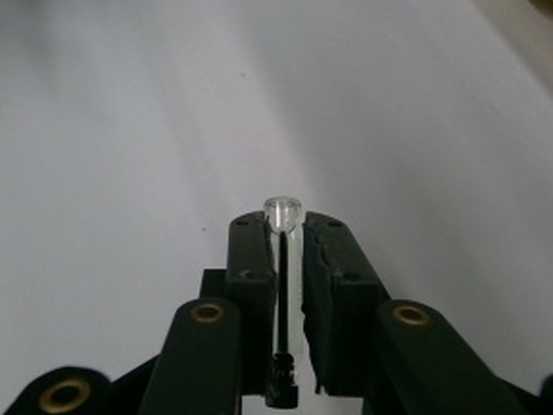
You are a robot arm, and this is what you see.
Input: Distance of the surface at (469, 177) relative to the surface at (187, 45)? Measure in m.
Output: 0.14 meters
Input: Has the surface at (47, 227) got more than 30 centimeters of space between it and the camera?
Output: no
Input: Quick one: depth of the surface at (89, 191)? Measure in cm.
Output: 17 centimeters
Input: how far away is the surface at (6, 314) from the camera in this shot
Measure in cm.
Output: 15 centimeters
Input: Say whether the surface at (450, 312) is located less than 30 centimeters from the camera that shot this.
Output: yes
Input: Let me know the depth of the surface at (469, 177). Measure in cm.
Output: 17 centimeters
